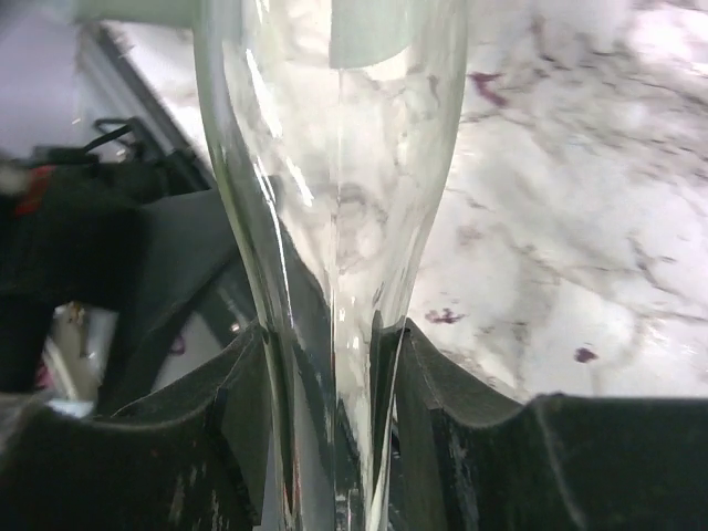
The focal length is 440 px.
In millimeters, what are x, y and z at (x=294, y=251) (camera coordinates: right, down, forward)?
(-17, -5, 119)

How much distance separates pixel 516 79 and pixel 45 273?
226 millimetres

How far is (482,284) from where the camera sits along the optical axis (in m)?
0.250

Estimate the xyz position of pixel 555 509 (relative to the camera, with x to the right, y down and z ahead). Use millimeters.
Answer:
(14, 16, 29)

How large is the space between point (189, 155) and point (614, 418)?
485 millimetres

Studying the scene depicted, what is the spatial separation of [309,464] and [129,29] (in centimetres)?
56.6

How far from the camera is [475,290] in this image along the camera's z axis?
0.254 metres

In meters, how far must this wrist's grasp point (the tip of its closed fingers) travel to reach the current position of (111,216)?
0.113

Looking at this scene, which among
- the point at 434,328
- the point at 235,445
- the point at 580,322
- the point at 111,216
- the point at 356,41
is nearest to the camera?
the point at 235,445

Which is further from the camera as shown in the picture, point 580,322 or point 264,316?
point 580,322

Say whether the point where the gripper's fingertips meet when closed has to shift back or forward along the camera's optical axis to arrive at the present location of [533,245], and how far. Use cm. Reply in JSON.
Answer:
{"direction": "forward", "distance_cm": 7.7}

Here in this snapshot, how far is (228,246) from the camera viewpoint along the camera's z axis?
16.0 cm

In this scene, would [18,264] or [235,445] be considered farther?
[18,264]

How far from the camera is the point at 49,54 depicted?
578 millimetres

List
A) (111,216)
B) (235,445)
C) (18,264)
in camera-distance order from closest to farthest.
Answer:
1. (235,445)
2. (18,264)
3. (111,216)

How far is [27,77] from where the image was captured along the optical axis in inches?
22.84

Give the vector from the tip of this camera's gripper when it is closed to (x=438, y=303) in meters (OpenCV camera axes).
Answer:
(0.057, 0.003, 0.124)

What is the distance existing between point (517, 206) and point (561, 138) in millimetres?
39

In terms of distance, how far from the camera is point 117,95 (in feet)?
1.797

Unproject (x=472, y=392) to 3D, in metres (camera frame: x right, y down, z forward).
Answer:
(0.022, 0.023, 0.081)

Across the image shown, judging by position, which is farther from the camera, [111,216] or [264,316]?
[111,216]

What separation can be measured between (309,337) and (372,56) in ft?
0.252

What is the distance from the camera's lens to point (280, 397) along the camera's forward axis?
4.67 inches

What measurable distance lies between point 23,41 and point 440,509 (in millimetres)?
736

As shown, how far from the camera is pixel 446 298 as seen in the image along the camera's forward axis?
0.880 ft

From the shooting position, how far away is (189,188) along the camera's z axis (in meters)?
0.459

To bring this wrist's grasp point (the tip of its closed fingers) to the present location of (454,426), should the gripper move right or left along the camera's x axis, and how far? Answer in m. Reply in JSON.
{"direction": "right", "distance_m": 0.016}
